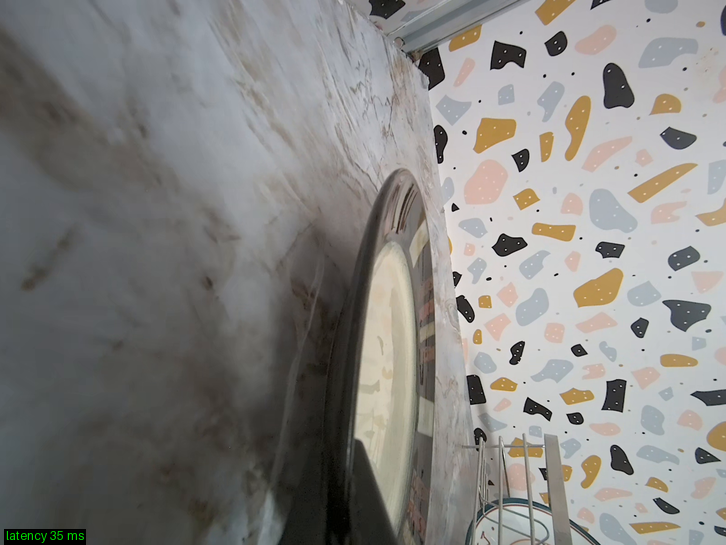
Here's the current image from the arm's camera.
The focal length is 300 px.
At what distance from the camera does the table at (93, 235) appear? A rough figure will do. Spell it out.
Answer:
Seventy-one millimetres.
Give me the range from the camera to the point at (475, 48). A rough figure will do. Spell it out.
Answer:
Four hundred thirty-five millimetres.
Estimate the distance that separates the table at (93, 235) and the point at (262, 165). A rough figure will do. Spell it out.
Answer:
Seventy-one millimetres.
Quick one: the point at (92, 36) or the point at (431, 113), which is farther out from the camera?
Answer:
The point at (431, 113).
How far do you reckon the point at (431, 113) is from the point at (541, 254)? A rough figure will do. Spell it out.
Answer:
Two hundred forty-six millimetres.
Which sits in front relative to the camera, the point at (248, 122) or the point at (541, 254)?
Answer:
The point at (248, 122).
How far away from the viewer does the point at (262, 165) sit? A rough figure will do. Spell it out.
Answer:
One hundred twenty-eight millimetres.
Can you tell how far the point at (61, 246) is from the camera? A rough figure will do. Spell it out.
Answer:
Sixty-five millimetres.
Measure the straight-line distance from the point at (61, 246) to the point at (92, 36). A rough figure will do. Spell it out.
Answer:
Fifty-three millimetres.
